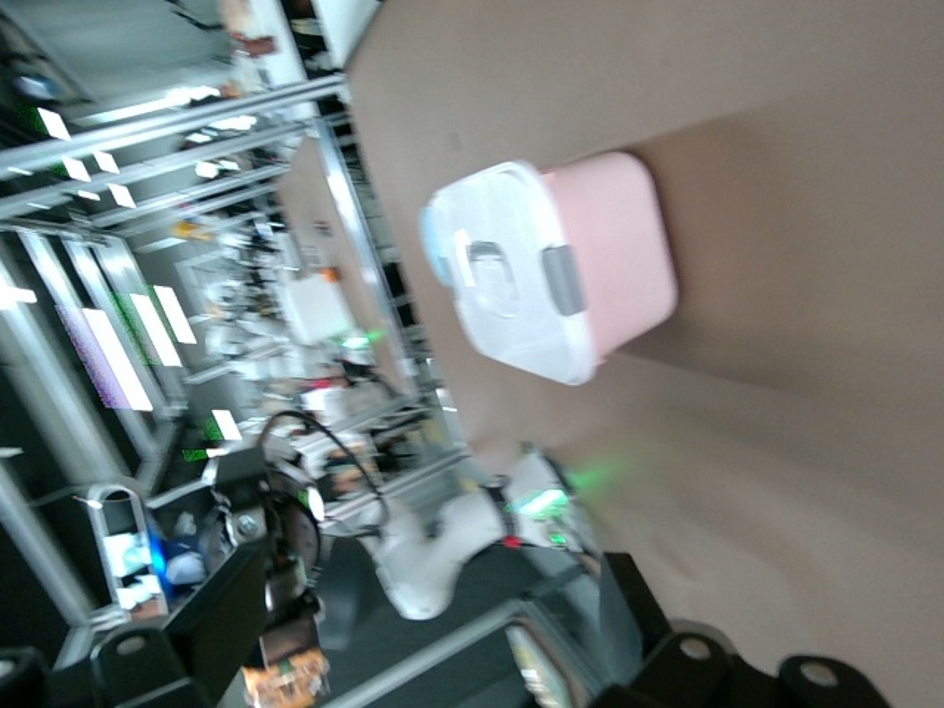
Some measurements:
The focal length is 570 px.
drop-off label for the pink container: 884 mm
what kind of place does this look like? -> it looks like a robotics lab or workshop full of metal frames and equipment.
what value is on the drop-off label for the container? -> the drop-off label says 884 mm.
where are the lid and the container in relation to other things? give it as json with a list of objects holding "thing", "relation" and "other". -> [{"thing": "white lid", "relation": "on", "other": "pink container"}, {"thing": "pink container", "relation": "on", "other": "tan surface"}]
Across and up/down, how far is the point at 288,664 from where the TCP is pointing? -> Shift it 4.1 inches to the left and 6.0 inches down.
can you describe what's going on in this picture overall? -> it's a tilted, slightly blurry view from a robot's wrist or gripper, with black gripper parts along the bottom edge. a pink container with a white lid sits on a plain tan surface. behind it there's a cluttered workspace with metal framing, bright lights and a white robot arm with a glowing green light.
